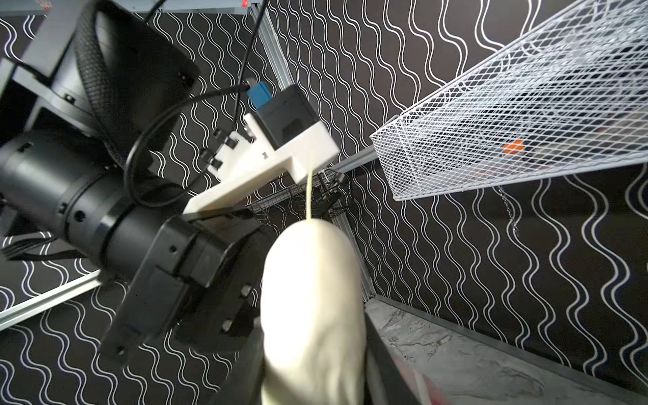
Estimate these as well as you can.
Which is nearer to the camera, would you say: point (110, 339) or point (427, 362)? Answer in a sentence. Of point (110, 339) and point (427, 362), the camera is closer to point (110, 339).
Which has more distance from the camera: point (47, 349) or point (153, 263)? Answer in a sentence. Of point (153, 263) and point (47, 349), the one sitting further away is point (47, 349).
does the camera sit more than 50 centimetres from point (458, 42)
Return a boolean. false
